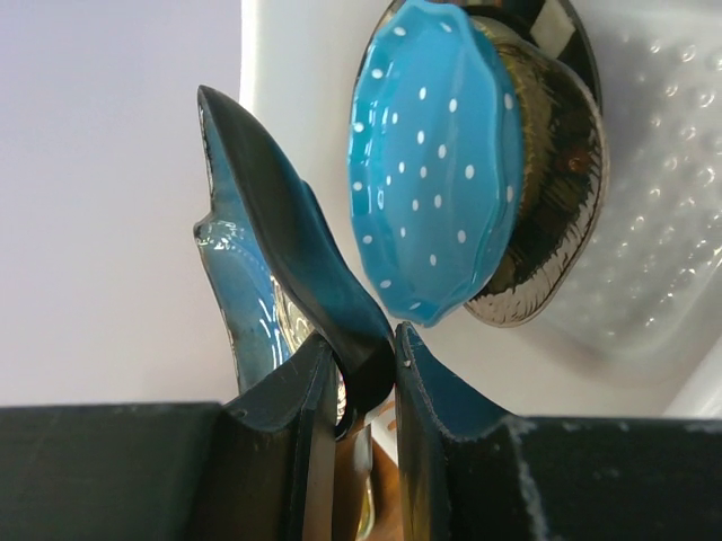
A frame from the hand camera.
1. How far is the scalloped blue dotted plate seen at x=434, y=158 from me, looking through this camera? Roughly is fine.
approx. 27 cm
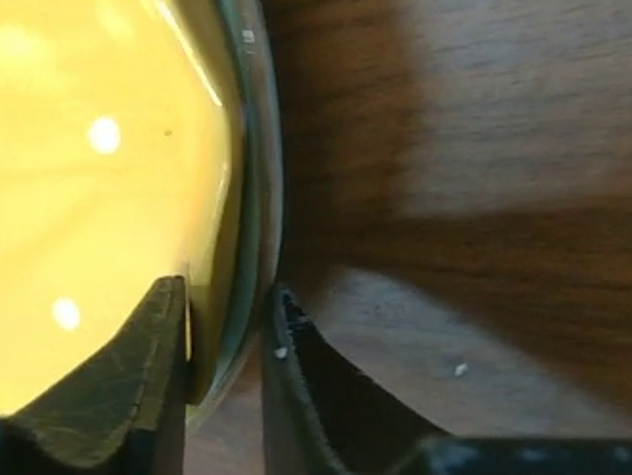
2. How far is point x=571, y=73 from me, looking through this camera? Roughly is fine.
approx. 13 cm
